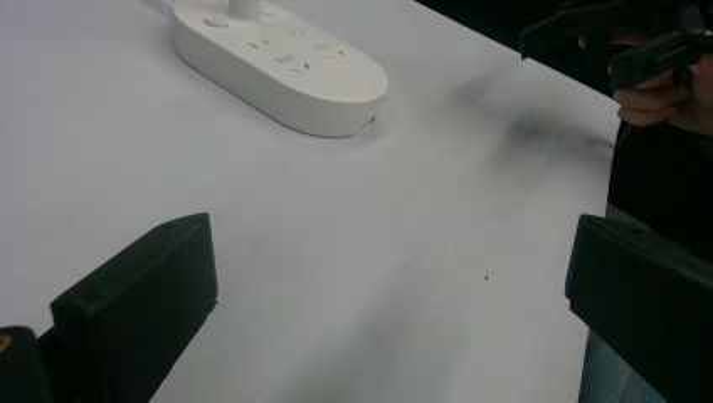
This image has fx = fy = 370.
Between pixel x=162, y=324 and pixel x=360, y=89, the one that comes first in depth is pixel x=162, y=324.
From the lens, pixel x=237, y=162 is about 21.8 cm away.
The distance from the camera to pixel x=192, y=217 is 8.5 cm.
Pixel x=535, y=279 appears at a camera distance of 21.9 cm.
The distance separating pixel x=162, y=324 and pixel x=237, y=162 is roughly 16.0 cm.
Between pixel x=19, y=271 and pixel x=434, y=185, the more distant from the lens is pixel x=434, y=185.
